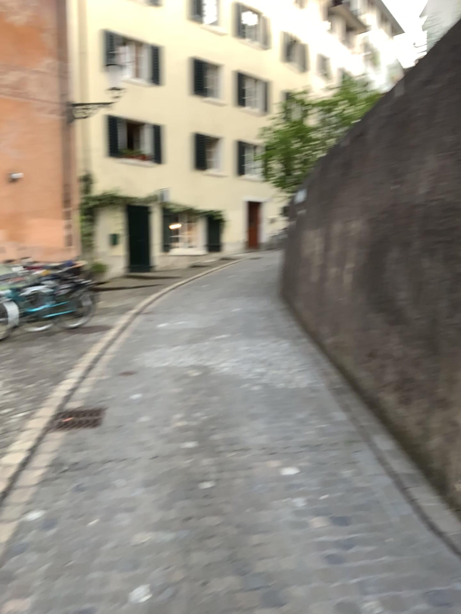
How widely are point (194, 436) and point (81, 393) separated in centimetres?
157

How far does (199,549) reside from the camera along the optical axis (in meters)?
2.45

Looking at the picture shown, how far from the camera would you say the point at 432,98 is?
11.0 ft

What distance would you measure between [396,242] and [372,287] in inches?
23.0

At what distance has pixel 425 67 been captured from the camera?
139 inches

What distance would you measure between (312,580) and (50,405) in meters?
3.06

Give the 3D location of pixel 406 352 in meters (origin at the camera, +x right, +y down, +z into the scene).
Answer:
(1.16, 0.31, 3.43)

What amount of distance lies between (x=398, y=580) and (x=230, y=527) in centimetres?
83

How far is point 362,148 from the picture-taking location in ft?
16.1

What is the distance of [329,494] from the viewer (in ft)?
9.66

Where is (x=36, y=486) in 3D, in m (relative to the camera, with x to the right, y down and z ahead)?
(-1.17, 1.09, 3.09)

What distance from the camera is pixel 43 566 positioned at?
92.7 inches

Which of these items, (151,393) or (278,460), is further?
(151,393)

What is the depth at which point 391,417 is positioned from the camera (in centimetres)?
356

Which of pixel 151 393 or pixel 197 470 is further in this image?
pixel 151 393

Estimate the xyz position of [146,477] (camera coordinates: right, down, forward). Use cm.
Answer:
(-52, 106, 319)

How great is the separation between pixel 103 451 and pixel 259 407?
139 centimetres

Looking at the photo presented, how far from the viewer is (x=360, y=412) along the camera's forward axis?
411 cm

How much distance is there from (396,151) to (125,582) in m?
3.36

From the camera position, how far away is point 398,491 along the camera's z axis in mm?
2922
